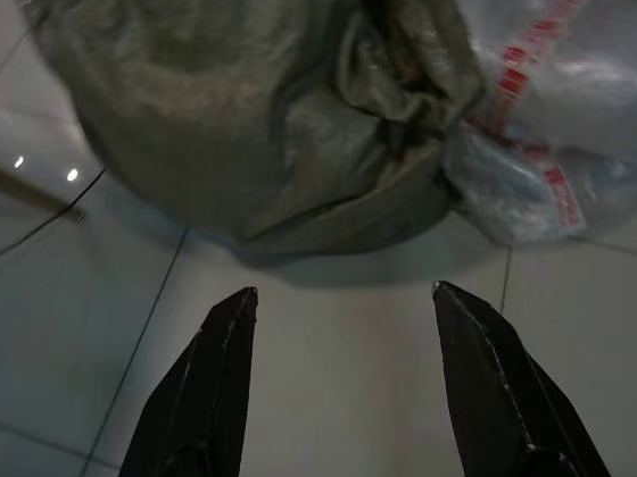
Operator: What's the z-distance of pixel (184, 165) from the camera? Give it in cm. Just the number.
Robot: 56.9
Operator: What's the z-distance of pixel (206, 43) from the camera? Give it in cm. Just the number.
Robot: 51.2
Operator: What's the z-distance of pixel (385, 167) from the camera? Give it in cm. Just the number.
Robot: 57.6
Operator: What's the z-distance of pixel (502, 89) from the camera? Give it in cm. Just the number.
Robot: 72.1
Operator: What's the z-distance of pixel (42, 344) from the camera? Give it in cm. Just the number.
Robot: 84.4
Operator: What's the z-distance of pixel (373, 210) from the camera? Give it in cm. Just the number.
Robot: 63.3
